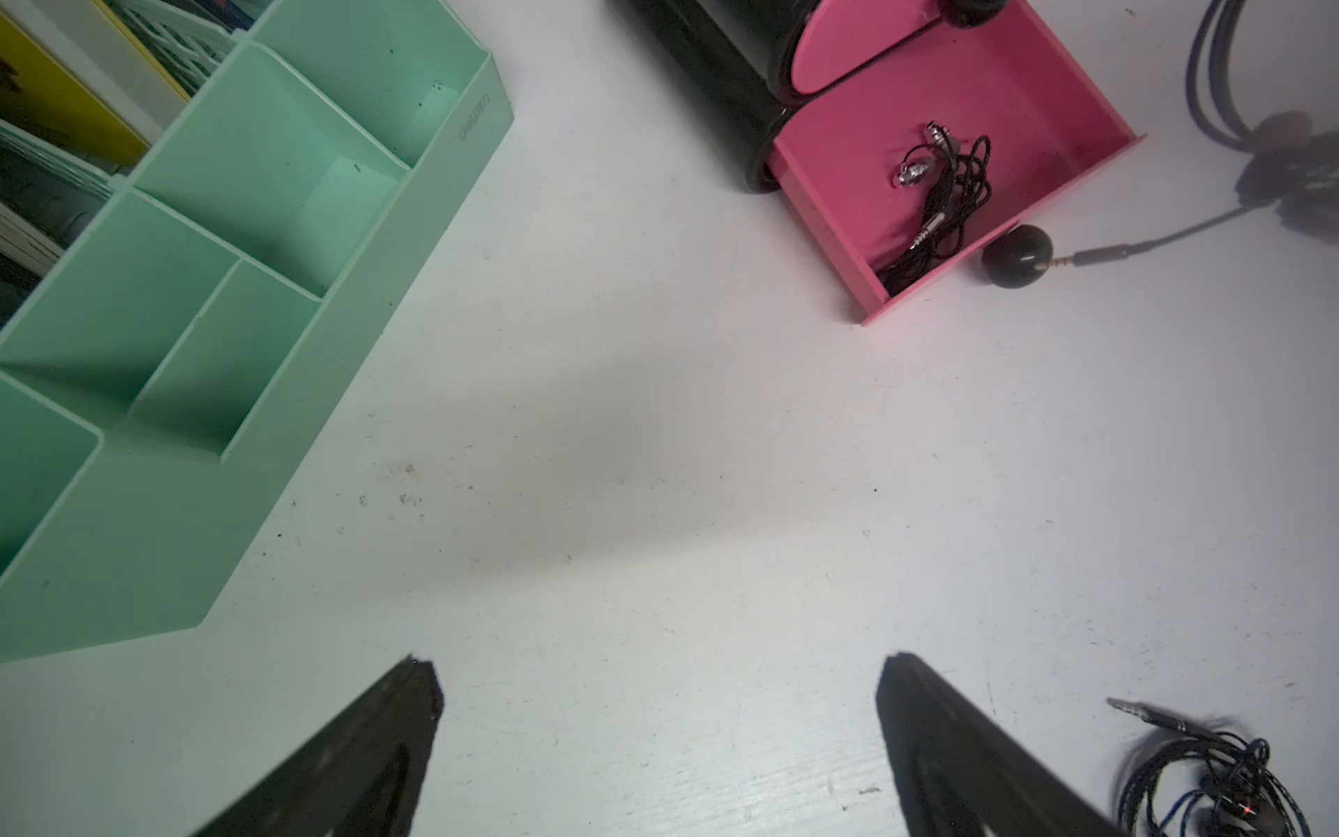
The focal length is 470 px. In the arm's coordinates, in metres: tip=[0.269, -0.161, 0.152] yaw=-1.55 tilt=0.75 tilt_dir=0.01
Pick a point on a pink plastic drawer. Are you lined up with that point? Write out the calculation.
Pink plastic drawer: pixel (992, 79)
Where the gripper would land if lowered straight down: (661, 606)
Error right in the image ≈ 0.206 m
Error up in the image ≈ 0.284 m
Image right, in the arm's axes = (cos(yaw), sin(yaw)) = (cos(-1.55), sin(-1.55)) = (0.021, -1.000)
Image up, in the arm's axes = (-sin(yaw), cos(yaw)) = (1.000, 0.021)
Move = error right × image right + error up × image up = 0.206 × (0.021, -1.000) + 0.284 × (1.000, 0.021) = (0.288, -0.200) m
New position = tip + move = (0.269, -0.161) + (0.288, -0.200) = (0.557, -0.361) m
Distance to move = √(0.288² + (-0.200)²) = 0.351 m
Lined up (within 0.02 m)? 0.351 ≥ 0.02, so no
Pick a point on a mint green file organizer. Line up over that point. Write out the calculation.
Mint green file organizer: pixel (188, 344)
Where the gripper would land if lowered straight down: (661, 606)
Error right in the image ≈ -0.203 m
Error up in the image ≈ 0.106 m
Image right, in the arm's axes = (cos(yaw), sin(yaw)) = (cos(-1.55), sin(-1.55)) = (0.021, -1.000)
Image up, in the arm's axes = (-sin(yaw), cos(yaw)) = (1.000, 0.021)
Move = error right × image right + error up × image up = -0.203 × (0.021, -1.000) + 0.106 × (1.000, 0.021) = (0.102, 0.205) m
New position = tip + move = (0.269, -0.161) + (0.102, 0.205) = (0.371, 0.044) m
Distance to move = √(0.102² + 0.205²) = 0.229 m
Lined up already (within 0.02 m)? 0.229 ≥ 0.02, so no
